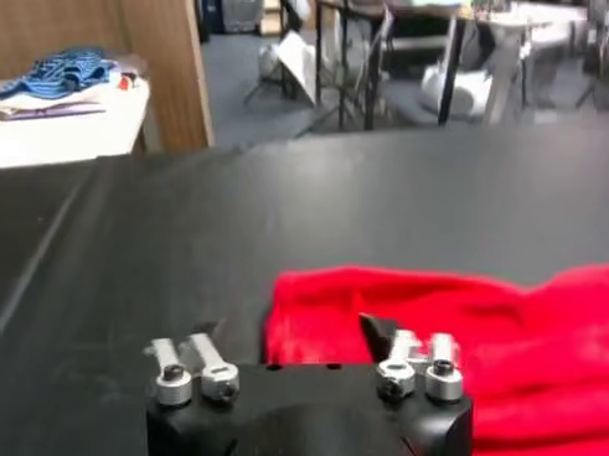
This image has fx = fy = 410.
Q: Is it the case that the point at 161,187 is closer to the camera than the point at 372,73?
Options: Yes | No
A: Yes
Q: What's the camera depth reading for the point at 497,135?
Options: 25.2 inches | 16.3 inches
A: 25.2 inches
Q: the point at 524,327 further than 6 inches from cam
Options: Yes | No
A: Yes
